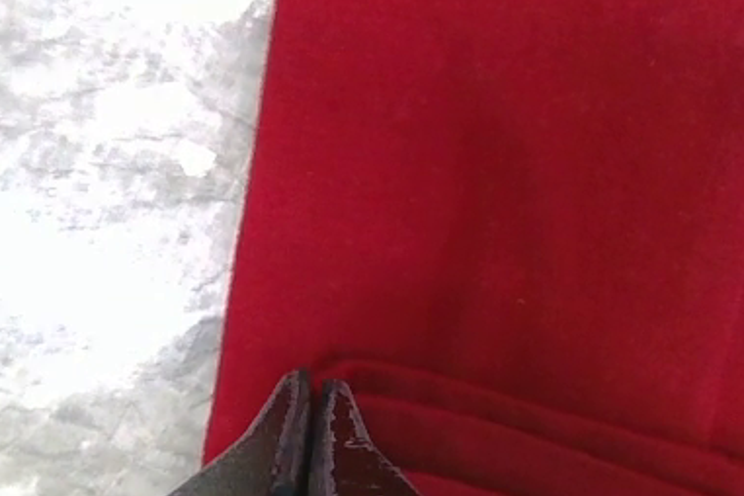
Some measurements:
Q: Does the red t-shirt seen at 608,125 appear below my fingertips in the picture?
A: no
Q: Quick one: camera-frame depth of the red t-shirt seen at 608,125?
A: 151 millimeters
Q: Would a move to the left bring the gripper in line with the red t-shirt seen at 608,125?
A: no
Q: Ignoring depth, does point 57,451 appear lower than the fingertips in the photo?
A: yes
